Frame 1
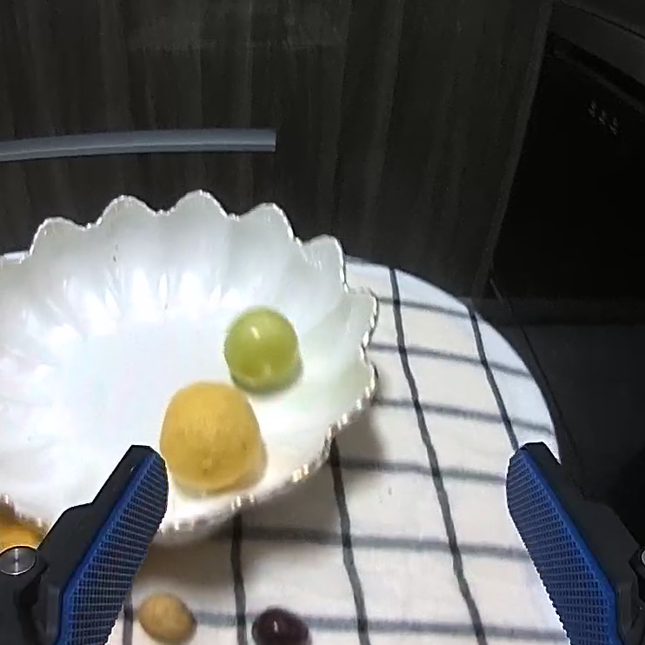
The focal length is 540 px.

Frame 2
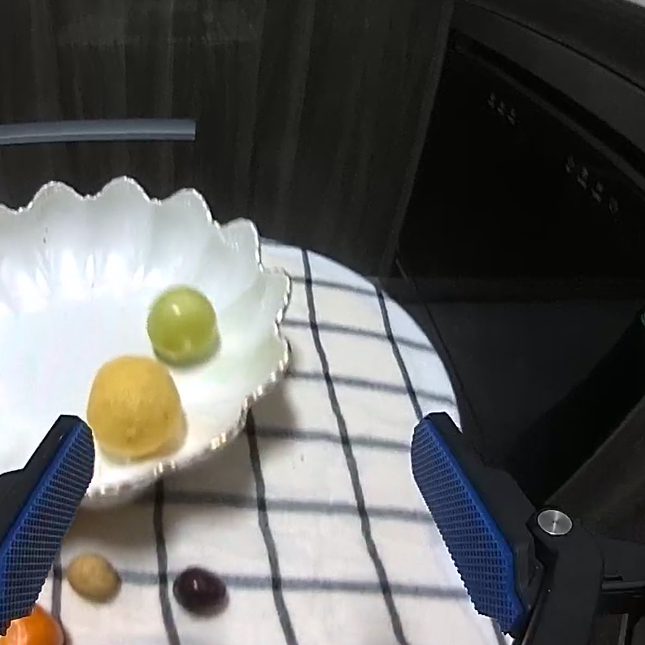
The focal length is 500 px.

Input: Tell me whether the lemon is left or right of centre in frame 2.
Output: left
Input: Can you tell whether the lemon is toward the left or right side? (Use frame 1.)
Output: left
